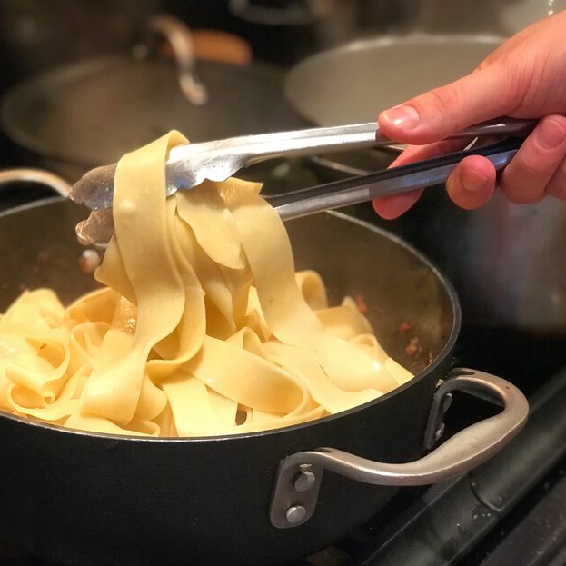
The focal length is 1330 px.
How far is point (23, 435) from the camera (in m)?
0.513
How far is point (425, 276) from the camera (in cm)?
64.5
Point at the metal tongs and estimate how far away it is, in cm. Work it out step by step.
Location: (296, 143)
Edge pixels: (71, 194), (529, 133)
Apparent size = √((529 − 71)² + (194 − 133)²) = 462 px
Real size ≈ 20.6 cm
Depth = focal length × real size / apparent size = 1330 × 20.6 / 462 = 59.3 cm
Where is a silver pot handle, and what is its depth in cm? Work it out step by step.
Location: (408, 473)
Edge pixels: (270, 506), (526, 402)
Apparent size = √((526 − 270)² + (506 − 402)²) = 276 px
Real size ≈ 10.8 cm
Depth = focal length × real size / apparent size = 1330 × 10.8 / 276 = 52.0 cm
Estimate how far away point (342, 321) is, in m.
0.678
